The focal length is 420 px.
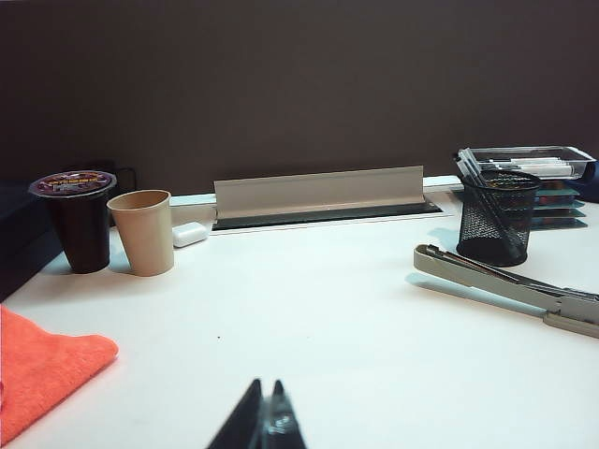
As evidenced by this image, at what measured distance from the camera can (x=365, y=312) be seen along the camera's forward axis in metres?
0.436

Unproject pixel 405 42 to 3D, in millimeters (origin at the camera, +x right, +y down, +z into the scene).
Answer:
(160, -298, 695)

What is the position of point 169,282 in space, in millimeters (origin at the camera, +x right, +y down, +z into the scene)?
(-166, 69, 514)

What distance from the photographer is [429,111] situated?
745mm

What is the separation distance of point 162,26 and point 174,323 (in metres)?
0.464

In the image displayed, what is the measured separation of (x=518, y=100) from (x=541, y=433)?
62.6 centimetres

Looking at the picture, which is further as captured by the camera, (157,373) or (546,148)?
(546,148)

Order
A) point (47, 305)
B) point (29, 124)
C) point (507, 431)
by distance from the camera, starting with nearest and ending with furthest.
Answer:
point (507, 431) < point (47, 305) < point (29, 124)

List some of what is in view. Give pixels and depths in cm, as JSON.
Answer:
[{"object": "paper cup", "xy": [142, 231], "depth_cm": 50.1}, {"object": "lidded dark cup", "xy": [78, 221], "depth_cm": 50.4}]

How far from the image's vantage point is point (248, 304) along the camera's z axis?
18.13 inches

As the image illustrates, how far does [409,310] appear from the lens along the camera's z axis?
43.6 centimetres

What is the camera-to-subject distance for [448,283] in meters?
0.479

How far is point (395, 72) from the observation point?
0.713 meters

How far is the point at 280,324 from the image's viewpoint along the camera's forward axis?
42.4 cm

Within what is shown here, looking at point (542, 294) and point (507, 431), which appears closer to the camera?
point (507, 431)

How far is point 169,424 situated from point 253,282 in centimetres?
20.9

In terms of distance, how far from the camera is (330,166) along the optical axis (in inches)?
30.22

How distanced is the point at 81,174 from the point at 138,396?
32.1cm
